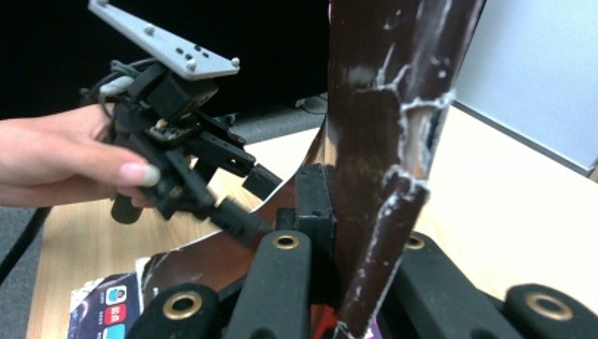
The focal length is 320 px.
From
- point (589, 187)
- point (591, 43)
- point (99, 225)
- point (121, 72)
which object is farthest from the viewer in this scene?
point (591, 43)

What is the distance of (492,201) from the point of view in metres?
0.360

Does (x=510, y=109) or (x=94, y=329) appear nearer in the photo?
(x=94, y=329)

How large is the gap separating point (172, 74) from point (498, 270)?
12.39 inches

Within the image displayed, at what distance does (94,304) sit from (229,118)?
4.807ft

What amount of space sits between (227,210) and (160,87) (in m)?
0.087

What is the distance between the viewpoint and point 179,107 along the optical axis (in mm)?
200

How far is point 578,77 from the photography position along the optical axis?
1185 millimetres

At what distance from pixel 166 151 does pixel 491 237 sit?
0.312 meters

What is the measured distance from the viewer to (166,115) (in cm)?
20.3

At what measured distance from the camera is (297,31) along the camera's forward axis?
4.478 feet

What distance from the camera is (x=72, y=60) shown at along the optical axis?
1020 mm

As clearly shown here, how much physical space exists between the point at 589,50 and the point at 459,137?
1.117 meters

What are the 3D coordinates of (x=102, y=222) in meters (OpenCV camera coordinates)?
(-0.204, 0.055, 0.329)

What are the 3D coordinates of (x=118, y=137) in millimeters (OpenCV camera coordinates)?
(-116, -21, 204)

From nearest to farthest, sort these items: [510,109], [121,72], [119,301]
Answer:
[121,72] < [119,301] < [510,109]

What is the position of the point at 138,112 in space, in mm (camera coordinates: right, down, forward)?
(-103, -37, 206)

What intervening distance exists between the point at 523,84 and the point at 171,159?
5.241ft

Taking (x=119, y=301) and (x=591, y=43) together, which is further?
(x=591, y=43)

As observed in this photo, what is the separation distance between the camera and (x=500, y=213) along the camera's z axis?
34.5 cm

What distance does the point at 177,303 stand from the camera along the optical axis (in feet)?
0.189

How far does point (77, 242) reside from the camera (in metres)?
0.309

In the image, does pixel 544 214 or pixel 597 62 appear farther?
pixel 597 62
